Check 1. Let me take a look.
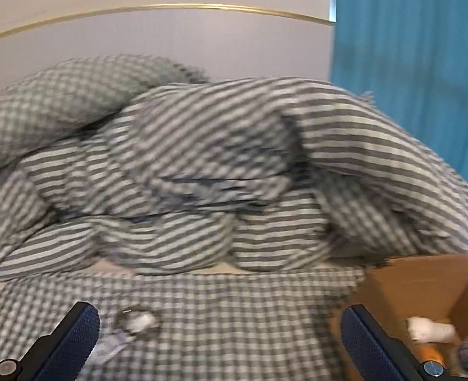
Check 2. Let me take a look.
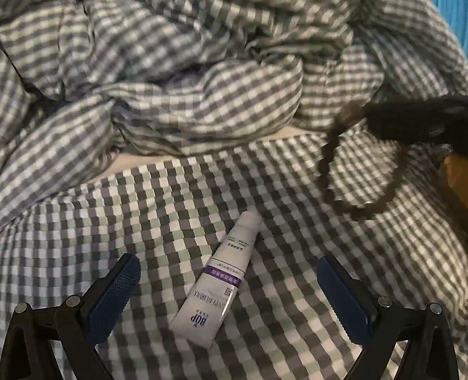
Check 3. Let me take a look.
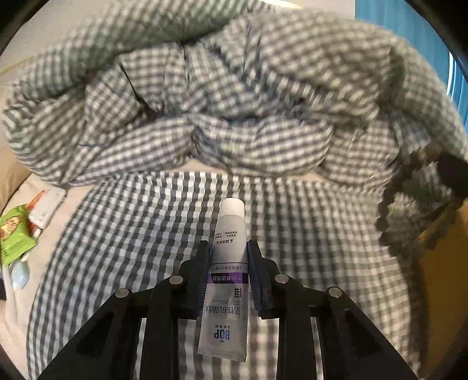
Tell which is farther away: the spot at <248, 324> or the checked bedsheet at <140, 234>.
checked bedsheet at <140, 234>

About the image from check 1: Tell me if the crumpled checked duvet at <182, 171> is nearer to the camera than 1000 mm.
yes

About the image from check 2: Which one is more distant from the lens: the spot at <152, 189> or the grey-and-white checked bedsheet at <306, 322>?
spot at <152, 189>

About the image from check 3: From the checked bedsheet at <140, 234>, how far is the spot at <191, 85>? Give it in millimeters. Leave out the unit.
248

